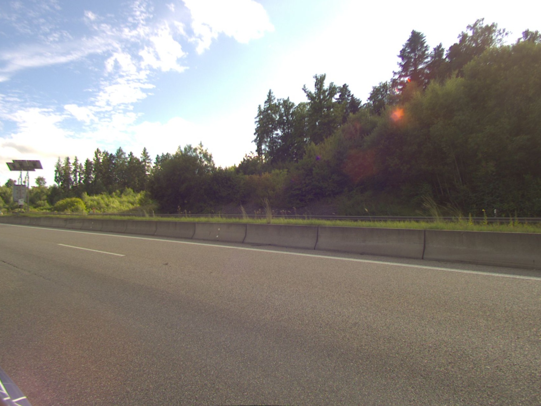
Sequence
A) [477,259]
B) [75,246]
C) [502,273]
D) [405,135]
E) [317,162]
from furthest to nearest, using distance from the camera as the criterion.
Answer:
[317,162]
[405,135]
[75,246]
[477,259]
[502,273]

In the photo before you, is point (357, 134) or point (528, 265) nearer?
point (528, 265)

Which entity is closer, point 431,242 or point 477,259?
point 477,259

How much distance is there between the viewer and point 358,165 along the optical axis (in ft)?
124

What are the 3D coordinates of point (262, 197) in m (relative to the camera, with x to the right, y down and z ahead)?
(-1.10, -0.74, 44.48)

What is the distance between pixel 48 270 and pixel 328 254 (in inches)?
309

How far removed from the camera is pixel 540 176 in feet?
87.6

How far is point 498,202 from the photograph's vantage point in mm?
26232

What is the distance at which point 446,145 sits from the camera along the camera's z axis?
91.8 ft

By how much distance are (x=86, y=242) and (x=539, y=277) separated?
1686 cm

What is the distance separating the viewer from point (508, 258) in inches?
323

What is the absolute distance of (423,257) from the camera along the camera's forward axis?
30.8ft

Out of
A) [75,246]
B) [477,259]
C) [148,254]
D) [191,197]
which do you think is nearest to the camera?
[477,259]

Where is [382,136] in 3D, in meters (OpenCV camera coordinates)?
(10.75, -6.21, 32.89)

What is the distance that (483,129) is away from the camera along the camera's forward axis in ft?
90.0

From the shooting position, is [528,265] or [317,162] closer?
[528,265]

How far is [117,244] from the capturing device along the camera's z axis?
14.7 metres

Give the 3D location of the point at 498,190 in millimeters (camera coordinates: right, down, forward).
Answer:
(17547, -948, 26565)

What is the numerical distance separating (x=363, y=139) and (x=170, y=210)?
1319 inches

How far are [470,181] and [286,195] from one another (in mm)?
19711

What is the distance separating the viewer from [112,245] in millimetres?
14383

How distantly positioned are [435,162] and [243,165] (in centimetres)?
5411

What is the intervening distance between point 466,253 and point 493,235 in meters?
0.74
